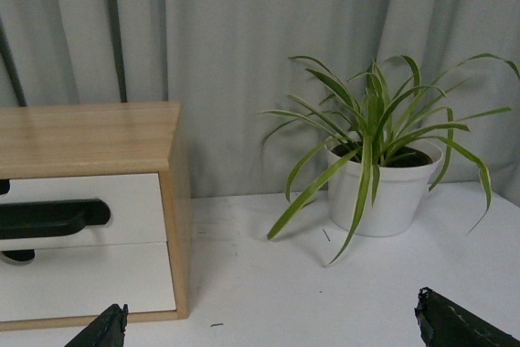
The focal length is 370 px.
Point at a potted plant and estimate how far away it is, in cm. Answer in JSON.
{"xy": [376, 146], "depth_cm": 58.6}
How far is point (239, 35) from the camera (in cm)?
57.3
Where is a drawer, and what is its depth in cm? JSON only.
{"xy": [76, 281], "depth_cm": 41.7}
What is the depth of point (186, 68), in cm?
58.6
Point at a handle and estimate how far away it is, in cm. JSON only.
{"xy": [46, 219], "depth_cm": 34.8}
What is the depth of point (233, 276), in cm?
53.3
